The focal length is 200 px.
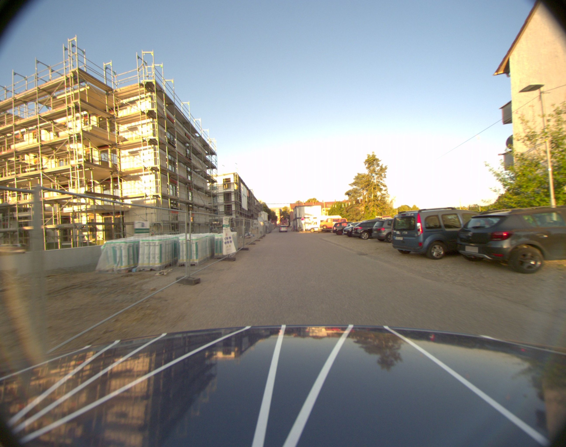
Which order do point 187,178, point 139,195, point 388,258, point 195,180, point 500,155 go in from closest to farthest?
point 388,258, point 500,155, point 139,195, point 187,178, point 195,180

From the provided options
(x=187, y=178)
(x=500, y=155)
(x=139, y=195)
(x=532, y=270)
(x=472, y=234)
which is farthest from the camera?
(x=187, y=178)

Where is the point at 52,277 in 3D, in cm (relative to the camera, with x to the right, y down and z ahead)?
(-825, 186, 708)

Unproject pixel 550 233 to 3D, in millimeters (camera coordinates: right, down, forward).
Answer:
(6480, 193, 4840)

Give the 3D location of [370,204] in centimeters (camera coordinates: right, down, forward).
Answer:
(2398, -597, 5533)

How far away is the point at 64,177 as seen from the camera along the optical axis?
610 inches

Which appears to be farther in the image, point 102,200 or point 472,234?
point 102,200

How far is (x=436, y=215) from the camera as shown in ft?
23.4

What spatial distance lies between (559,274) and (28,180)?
29427 mm

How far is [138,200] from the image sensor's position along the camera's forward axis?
1590 centimetres

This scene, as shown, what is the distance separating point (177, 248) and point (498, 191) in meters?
14.9

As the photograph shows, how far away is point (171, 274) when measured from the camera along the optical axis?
7.16 meters

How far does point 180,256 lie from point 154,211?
33.8 feet

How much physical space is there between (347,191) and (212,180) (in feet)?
153

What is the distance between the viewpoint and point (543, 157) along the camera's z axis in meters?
7.83

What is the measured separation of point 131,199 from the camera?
15.2 meters

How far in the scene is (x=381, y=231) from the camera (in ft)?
42.1

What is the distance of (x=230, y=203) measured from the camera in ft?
142

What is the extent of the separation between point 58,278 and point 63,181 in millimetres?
14996

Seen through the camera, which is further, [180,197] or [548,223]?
[180,197]

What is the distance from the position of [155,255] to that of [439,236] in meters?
9.99

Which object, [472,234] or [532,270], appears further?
[472,234]

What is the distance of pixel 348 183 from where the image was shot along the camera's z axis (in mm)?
64743
